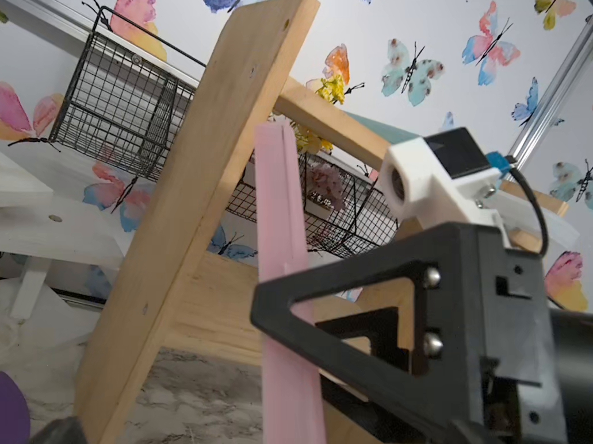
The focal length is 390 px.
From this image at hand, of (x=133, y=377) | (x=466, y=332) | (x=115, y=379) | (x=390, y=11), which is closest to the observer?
(x=466, y=332)

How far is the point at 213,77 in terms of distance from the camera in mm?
392

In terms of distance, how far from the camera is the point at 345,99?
74.9 centimetres

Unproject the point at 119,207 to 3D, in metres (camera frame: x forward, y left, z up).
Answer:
(0.640, 0.305, 0.023)

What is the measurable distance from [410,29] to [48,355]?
0.793 m

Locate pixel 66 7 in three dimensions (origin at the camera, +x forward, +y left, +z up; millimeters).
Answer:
(478, 301, 262)

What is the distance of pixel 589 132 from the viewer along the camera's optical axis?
87.5 cm

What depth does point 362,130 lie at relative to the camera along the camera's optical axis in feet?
1.072

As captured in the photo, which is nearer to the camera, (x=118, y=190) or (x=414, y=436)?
(x=414, y=436)

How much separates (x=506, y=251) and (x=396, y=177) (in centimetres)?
7.3

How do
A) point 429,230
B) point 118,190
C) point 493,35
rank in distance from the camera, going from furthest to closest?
point 493,35, point 118,190, point 429,230

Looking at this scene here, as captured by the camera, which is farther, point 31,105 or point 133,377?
point 31,105

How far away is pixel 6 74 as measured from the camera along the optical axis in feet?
1.646

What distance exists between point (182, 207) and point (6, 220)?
24.8 centimetres

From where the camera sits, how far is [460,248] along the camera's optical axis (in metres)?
0.134

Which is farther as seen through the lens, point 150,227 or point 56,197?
point 56,197

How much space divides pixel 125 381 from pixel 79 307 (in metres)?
0.387

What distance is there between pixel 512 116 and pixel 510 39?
0.168m

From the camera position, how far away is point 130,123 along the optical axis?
56.0 cm

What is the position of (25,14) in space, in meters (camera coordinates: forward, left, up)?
(0.488, 0.365, 0.262)

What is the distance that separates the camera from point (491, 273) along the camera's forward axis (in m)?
0.132

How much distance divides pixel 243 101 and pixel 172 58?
0.352 meters

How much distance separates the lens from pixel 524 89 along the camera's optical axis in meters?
0.938
